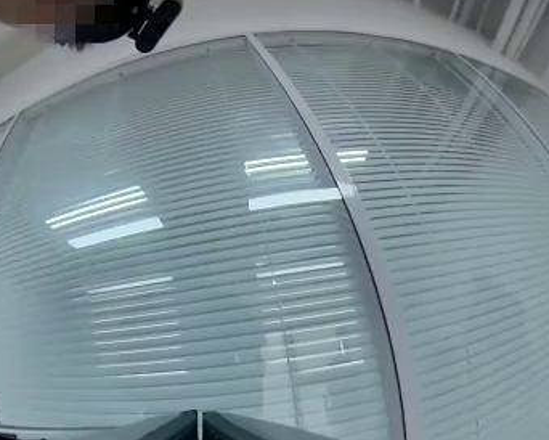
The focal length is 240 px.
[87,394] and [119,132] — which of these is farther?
[119,132]

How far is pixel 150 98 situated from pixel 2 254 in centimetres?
59.6

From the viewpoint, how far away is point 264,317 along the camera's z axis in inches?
13.10

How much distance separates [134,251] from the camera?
1.236ft

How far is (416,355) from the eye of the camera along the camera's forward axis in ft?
1.044

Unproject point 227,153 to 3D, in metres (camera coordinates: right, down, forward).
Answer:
(-0.093, -0.141, 0.516)

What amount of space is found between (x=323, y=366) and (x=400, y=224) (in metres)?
0.283

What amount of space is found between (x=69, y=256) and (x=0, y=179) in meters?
0.553

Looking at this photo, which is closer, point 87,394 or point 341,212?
point 87,394

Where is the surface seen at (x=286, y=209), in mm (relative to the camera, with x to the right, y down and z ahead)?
(21, -18, 441)

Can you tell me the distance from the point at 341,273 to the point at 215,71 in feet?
2.315

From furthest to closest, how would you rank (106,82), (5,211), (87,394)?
1. (106,82)
2. (5,211)
3. (87,394)

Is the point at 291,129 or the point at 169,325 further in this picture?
the point at 291,129

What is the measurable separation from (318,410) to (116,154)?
0.662 m

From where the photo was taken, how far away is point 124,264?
1.186 ft

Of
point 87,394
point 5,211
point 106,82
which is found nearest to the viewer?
point 87,394

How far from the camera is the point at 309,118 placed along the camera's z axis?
23.25 inches

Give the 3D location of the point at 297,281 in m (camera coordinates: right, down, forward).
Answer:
(0.037, 0.091, 0.368)

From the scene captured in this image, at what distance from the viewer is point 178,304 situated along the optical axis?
331mm

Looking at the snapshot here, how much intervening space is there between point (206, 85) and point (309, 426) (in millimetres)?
820

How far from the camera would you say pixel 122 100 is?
2.205 ft

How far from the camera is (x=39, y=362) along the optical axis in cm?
23.9

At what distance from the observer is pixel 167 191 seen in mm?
454
